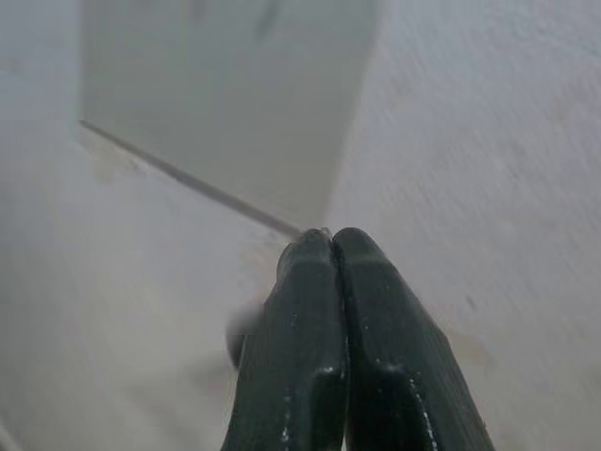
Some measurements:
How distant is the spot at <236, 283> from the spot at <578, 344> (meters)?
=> Approximately 0.220 m.
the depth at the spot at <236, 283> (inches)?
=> About 12.2 in from the camera.
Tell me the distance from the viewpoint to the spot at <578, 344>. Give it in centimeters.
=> It's about 19.1 cm away.
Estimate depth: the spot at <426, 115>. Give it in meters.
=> The spot at <426, 115> sits about 0.202 m away.
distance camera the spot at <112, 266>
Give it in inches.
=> About 16.1 in.
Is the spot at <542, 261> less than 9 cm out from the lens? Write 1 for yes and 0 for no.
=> 0
